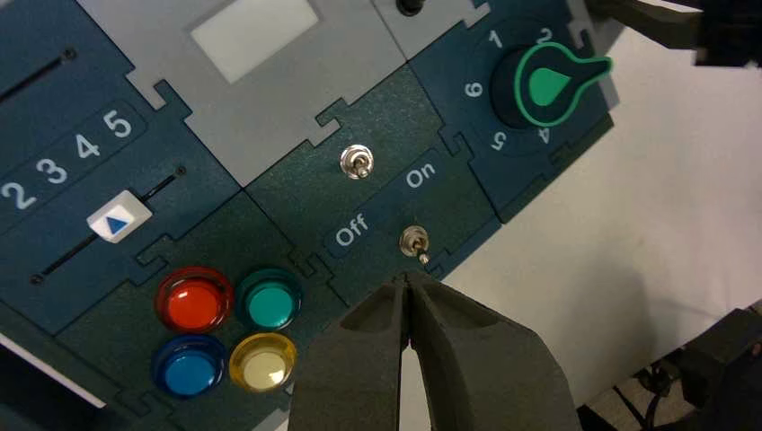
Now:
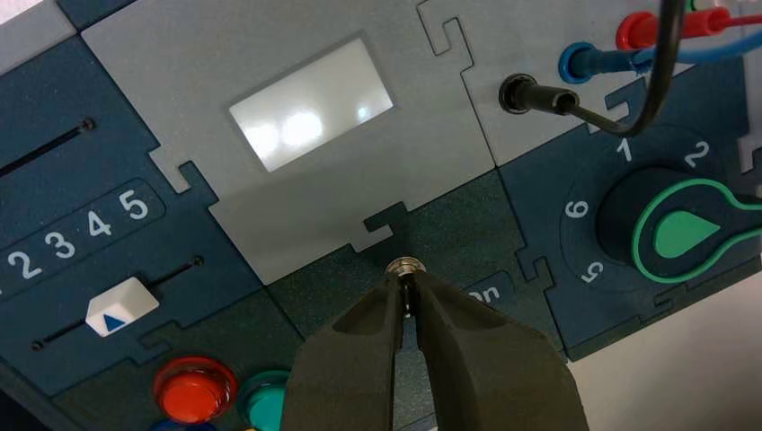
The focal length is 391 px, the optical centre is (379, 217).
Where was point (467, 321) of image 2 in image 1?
on the gripper
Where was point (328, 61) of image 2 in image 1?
out of view
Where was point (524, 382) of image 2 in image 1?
on the gripper
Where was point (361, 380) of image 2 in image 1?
on the gripper
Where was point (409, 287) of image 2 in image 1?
on the gripper
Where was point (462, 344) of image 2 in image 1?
on the gripper
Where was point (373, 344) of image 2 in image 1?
on the gripper
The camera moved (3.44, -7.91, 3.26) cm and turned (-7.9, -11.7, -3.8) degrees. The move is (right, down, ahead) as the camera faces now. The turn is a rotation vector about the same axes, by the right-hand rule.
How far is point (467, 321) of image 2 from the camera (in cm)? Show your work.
Same point in image 1: it moves with the camera, so can't triangulate
Depth by eye ≈ 9.2 cm
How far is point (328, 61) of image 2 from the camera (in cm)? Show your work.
Same point in image 1: out of view, so can't triangulate
Depth by eye ≈ 12.0 cm
